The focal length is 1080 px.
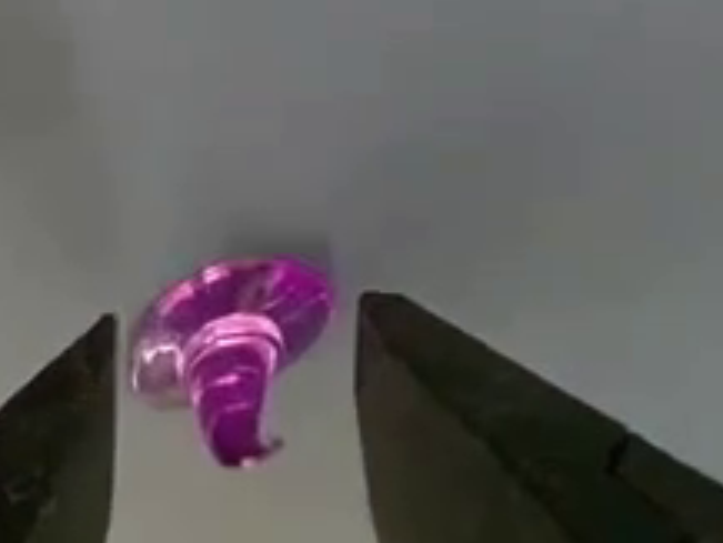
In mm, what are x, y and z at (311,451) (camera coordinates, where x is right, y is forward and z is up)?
(-6, 126, -20)

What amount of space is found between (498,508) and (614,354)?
47 millimetres

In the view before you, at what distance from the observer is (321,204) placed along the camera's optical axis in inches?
4.37

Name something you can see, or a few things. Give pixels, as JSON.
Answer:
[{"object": "glossy see-through purple witch hat", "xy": [228, 338]}]

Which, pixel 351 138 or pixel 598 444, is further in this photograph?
pixel 351 138

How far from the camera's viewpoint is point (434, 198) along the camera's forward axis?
0.112 meters

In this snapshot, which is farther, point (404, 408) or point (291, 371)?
point (291, 371)

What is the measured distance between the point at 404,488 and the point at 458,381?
0.014 meters

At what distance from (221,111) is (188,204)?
0.035 feet

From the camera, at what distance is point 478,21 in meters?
0.104

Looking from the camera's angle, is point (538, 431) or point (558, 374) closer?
point (538, 431)

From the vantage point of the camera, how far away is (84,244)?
109 mm

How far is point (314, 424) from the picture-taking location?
12.4cm

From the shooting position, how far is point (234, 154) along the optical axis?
107 mm

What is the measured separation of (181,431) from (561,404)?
1.96 inches

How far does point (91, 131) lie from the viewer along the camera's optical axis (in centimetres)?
10.3

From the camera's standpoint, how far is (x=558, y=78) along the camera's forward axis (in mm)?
108

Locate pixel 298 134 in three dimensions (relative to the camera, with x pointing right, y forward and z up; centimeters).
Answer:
(-0.6, 10.7, 1.3)
